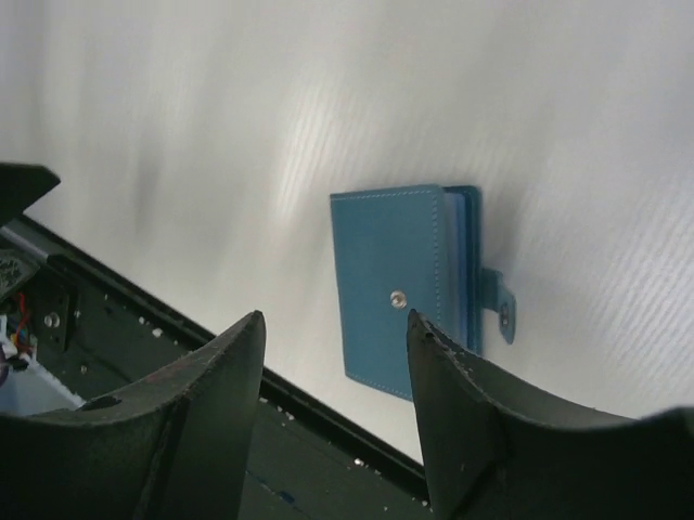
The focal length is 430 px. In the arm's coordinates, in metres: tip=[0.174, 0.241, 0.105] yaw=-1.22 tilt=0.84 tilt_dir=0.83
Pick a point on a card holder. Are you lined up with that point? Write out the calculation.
Card holder: at (408, 243)
Where the gripper would land if lowered straight down: (394, 290)
Error right in the picture ~ 0.006 m
Error up in the picture ~ 0.023 m
Picture right, in the arm's axes = (cos(yaw), sin(yaw)) = (cos(-1.22), sin(-1.22)) = (0.344, -0.939)
Picture up, in the arm's axes = (-sin(yaw), cos(yaw)) = (0.939, 0.344)
Move = error right * picture right + error up * picture up = 0.006 * (0.344, -0.939) + 0.023 * (0.939, 0.344) = (0.024, 0.002) m
Target = tip + move = (0.174, 0.241) + (0.024, 0.002) = (0.198, 0.243) m
Distance to move = sqrt(0.024**2 + 0.002**2) = 0.024 m
Lined up (within 0.02 m)? 0.024 >= 0.02, so no
